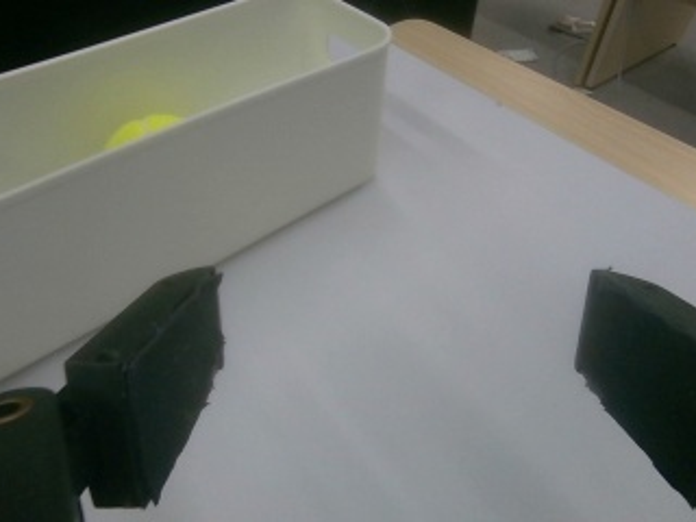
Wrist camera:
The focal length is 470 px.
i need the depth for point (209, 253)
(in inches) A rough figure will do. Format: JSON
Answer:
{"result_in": 10}
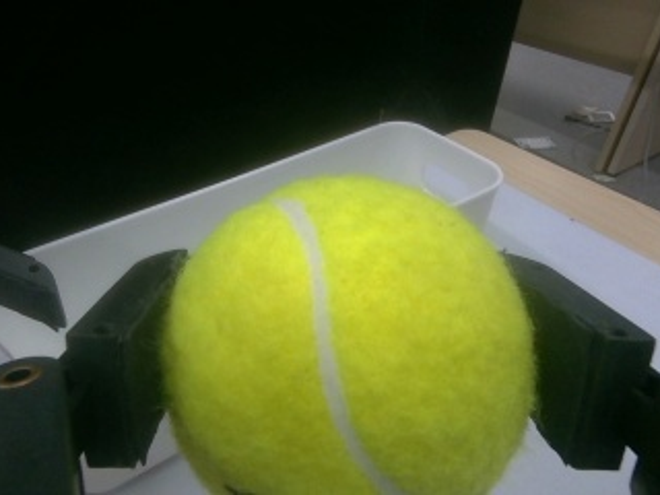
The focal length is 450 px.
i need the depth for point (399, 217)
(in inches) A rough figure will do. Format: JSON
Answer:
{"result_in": 3}
